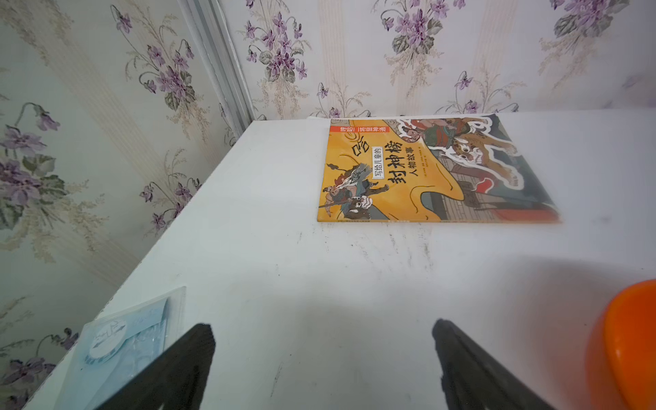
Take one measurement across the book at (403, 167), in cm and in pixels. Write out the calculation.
Real size: about 23.0 cm
Opposite edges: (325, 167), (530, 168)
Apparent size = sqrt((530 - 325)^2 + (168 - 167)^2) = 205 px
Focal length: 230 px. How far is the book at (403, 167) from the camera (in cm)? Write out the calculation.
Distance from the camera = focal length * real size / apparent size = 230 * 23.0 / 205 = 25.8 cm
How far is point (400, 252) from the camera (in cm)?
21.5
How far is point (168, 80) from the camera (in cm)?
33.9
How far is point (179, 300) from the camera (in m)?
0.21
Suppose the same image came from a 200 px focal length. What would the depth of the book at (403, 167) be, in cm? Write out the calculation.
Distance from the camera = focal length * real size / apparent size = 200 * 23.0 / 205 = 22.4 cm
